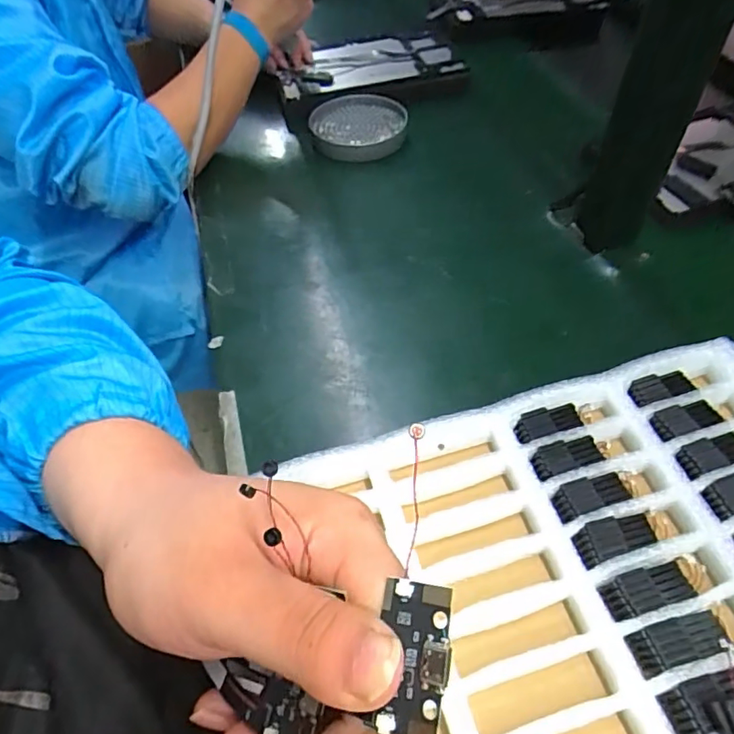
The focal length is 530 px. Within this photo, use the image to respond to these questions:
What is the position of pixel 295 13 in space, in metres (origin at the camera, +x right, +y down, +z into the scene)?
(-0.086, -0.427, 0.638)

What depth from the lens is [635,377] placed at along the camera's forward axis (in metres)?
0.34

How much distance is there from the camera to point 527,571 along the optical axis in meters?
0.29

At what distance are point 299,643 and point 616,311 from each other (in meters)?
0.42

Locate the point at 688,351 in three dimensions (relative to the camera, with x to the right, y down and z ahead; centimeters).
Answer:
(21.2, -1.0, 34.8)

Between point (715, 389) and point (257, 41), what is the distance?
573 mm

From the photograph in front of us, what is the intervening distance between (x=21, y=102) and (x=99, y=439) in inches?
16.36

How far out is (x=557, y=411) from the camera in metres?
0.33

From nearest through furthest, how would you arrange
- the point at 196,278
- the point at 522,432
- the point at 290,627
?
the point at 290,627 → the point at 522,432 → the point at 196,278

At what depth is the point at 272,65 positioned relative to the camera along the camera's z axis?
0.69 metres

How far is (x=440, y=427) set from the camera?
320mm

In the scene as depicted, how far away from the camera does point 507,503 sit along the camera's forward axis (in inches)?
11.56

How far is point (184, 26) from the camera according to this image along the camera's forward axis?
0.82m

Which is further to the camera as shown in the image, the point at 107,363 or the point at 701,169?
the point at 701,169

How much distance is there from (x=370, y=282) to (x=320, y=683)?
39.4 cm

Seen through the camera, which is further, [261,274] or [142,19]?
[142,19]

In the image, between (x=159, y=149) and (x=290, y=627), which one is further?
(x=159, y=149)

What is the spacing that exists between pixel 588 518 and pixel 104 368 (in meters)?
0.26

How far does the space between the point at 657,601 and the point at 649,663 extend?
0.096 ft

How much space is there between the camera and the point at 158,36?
33.69 inches

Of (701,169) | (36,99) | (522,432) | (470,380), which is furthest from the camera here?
(701,169)

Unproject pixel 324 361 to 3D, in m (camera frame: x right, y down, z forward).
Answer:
(-0.035, -0.004, 0.429)

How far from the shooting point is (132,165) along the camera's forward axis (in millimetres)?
526
